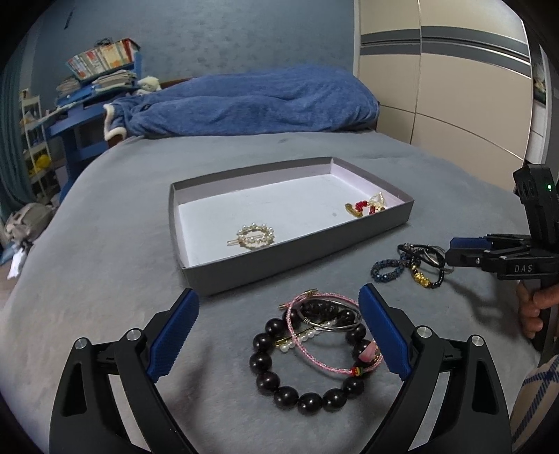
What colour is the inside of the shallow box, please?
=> White
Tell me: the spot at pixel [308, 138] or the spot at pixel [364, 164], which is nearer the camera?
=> That would be the spot at pixel [364, 164].
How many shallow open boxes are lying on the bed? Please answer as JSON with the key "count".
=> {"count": 1}
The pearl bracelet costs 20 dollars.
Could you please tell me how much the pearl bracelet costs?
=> The pearl bracelet costs 20 dollars.
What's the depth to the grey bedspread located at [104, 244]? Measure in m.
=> Around 0.211m.
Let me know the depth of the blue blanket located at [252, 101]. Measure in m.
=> That's 0.869m.
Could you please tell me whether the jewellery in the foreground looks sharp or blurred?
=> Fairly sharp
